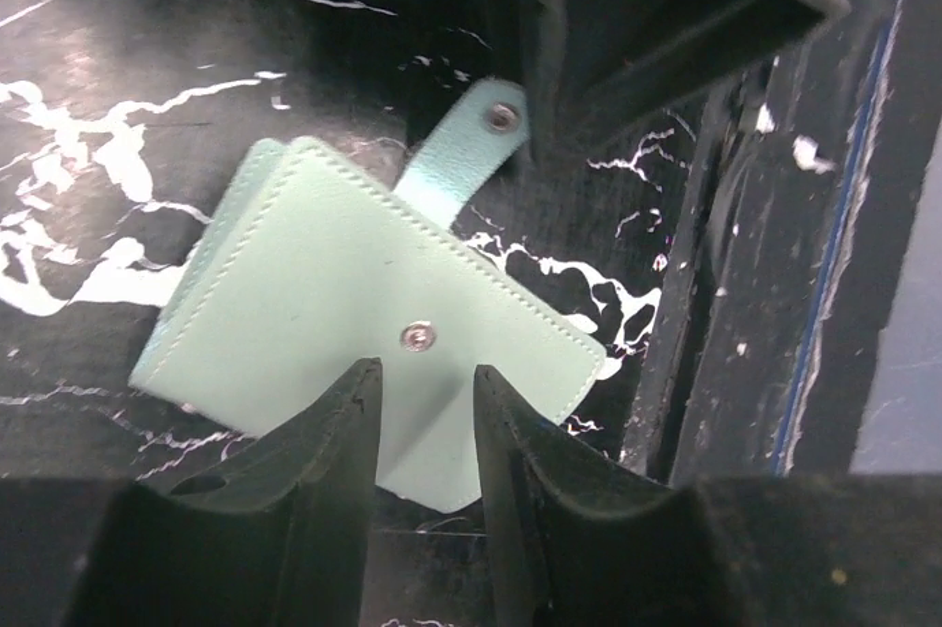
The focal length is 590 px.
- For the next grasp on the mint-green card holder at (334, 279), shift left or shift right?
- left
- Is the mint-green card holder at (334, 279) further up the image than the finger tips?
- yes
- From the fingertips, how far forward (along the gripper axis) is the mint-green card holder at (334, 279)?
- 2.0 cm
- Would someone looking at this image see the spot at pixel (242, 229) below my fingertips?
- no
